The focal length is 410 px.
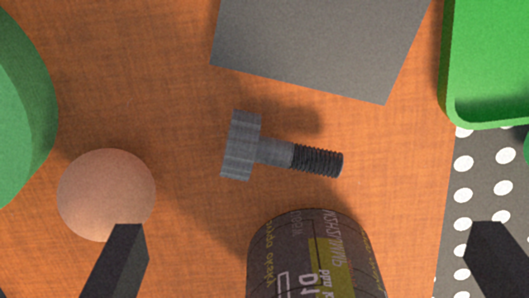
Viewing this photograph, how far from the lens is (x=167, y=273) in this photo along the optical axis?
0.230 metres

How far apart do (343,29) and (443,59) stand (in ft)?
0.141

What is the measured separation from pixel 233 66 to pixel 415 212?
0.119m

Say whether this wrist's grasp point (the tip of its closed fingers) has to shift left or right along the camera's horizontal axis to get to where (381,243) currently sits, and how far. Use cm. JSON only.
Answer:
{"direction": "right", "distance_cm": 5.1}

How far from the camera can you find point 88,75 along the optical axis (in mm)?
170

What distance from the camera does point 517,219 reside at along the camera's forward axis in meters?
0.213

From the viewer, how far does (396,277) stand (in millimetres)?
232

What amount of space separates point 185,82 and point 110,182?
0.050m

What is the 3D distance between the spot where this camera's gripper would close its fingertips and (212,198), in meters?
0.093

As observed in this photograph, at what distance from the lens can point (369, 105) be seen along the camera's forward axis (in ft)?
0.583

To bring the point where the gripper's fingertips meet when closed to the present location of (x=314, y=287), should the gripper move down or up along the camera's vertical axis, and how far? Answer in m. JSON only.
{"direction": "down", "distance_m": 0.028}

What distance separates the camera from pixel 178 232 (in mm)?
214

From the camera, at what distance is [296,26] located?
0.510 feet

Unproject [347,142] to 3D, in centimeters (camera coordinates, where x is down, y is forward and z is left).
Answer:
(-0.3, 18.7, -3.8)

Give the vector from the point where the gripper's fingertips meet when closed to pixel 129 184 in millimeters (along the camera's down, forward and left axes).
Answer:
(-11, 45, 66)

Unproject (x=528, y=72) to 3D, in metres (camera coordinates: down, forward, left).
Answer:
(-0.031, 0.167, -0.108)

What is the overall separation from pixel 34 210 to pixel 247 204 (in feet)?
0.353

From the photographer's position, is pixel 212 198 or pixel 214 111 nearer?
pixel 214 111

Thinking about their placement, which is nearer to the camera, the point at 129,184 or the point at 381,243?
the point at 129,184

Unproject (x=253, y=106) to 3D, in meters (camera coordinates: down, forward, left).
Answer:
(-0.018, 0.178, 0.005)

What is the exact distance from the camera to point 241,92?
174mm

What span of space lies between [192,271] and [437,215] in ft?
0.440

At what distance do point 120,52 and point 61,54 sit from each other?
0.024 meters

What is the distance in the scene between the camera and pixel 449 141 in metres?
0.187
